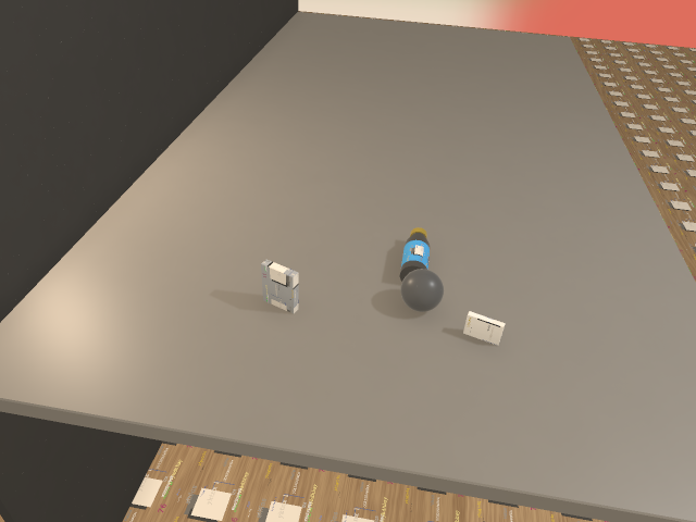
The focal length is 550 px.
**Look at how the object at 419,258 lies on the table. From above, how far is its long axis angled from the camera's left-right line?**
80°

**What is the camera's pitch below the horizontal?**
38°

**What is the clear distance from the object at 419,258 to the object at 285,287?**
0.174 m

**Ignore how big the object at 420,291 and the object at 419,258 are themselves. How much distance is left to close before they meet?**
0.011 m

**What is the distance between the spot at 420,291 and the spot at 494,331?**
0.121 m

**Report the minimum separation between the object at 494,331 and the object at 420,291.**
0.048 m

